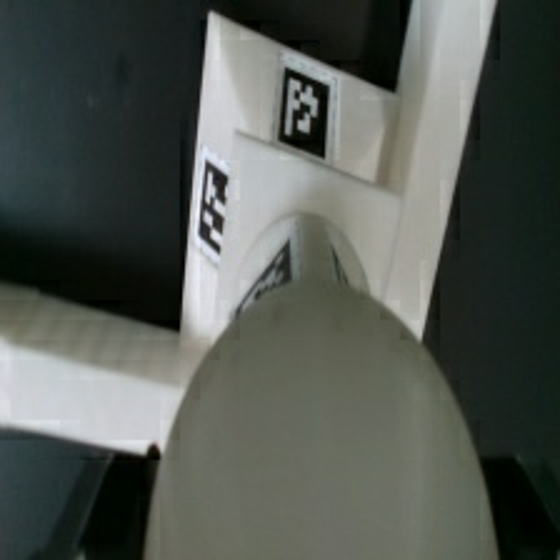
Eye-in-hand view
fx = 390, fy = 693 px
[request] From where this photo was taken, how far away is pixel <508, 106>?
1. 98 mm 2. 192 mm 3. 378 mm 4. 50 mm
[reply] 2.
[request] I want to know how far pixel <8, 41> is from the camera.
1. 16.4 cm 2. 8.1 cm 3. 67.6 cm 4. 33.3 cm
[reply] 1.
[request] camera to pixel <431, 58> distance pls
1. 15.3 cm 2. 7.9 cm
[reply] 1.
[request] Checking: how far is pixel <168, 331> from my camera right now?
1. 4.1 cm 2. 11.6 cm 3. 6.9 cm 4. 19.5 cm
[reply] 4.
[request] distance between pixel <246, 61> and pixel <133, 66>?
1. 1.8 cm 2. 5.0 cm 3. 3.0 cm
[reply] 2.
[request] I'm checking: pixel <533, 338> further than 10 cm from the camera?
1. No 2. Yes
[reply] 2.
